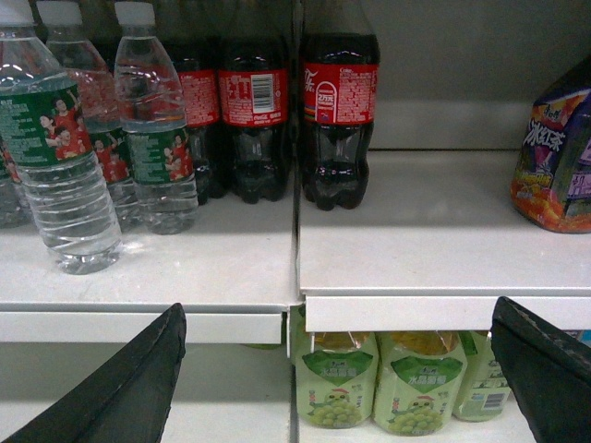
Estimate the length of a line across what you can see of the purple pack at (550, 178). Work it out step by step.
True span: about 15.0 cm
Edge pixels: (550, 87), (550, 231)
Apparent span = 231 - 87 = 144 px
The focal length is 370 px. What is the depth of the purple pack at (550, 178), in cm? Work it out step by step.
Distance = focal length * true span / apparent span = 370 * 15.0 / 144 = 38.5 cm
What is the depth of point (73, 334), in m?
0.32
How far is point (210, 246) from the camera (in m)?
0.39
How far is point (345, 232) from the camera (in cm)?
39.9
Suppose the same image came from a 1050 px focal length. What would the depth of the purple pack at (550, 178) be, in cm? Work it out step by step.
Distance = focal length * true span / apparent span = 1050 * 15.0 / 144 = 109.4 cm
